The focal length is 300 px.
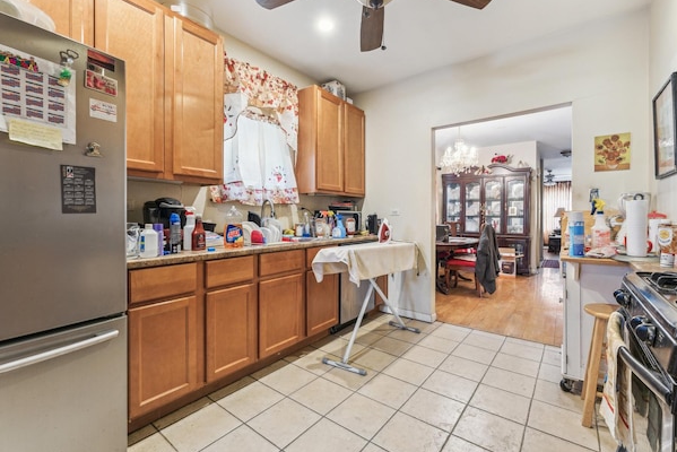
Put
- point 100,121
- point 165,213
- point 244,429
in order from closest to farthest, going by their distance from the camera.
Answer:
point 100,121 → point 244,429 → point 165,213

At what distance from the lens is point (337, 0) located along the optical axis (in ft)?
6.93

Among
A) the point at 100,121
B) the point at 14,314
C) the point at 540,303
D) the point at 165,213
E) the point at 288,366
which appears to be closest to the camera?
the point at 14,314

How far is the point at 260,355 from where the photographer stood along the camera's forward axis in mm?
2183

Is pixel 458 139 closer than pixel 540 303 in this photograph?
No

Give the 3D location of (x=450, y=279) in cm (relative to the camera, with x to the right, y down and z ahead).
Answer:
(193, 93, 517)

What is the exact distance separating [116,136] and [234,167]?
1205mm

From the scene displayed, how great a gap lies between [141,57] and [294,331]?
6.93 feet

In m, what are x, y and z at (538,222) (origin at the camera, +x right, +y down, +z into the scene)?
(4.41, -0.08, 6.59)

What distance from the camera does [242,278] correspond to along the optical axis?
2053mm

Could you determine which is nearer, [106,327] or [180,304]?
[106,327]

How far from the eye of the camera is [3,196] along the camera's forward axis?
1.03 meters

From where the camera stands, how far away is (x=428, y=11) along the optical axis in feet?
7.27

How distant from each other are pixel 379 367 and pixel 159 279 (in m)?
1.63

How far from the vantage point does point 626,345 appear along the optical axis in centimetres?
100

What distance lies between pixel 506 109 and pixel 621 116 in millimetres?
806

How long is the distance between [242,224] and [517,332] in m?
2.79

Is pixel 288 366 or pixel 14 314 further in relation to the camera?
pixel 288 366

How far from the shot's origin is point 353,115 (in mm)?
3480

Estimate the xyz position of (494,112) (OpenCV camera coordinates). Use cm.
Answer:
(145, -105, 279)

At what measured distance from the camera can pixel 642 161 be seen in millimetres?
2134

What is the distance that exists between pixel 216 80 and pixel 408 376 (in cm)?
252

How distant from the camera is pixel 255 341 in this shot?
2.16 m
